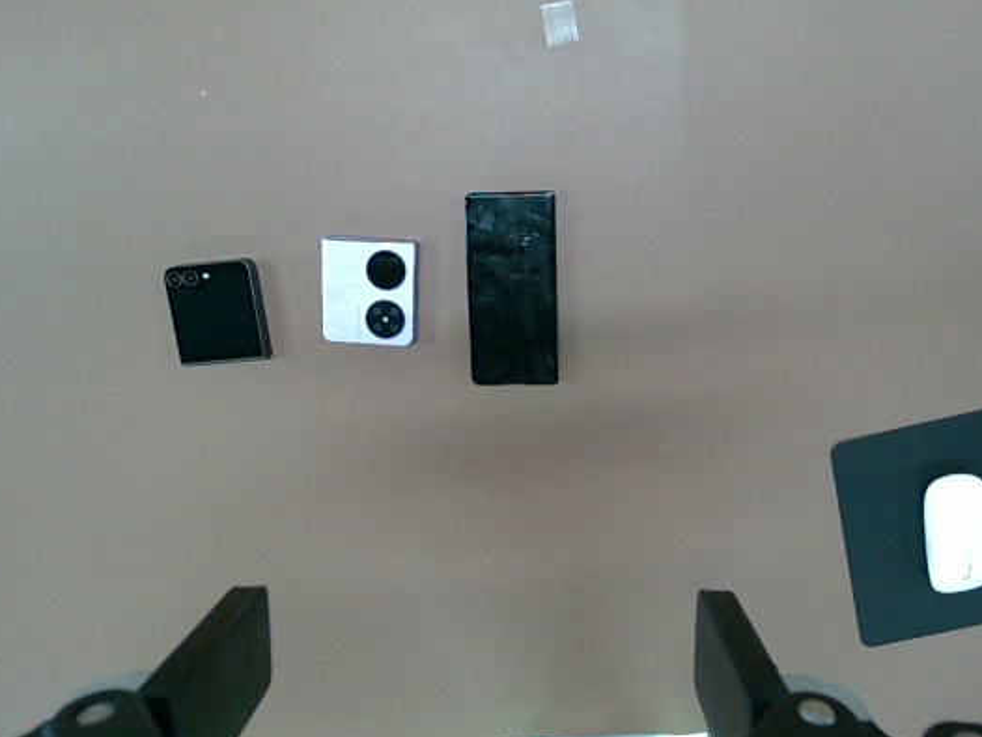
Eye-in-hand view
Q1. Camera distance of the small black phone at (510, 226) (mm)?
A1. 567 mm

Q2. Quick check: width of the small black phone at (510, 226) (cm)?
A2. 6.8 cm

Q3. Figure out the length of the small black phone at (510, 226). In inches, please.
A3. 6.0 in

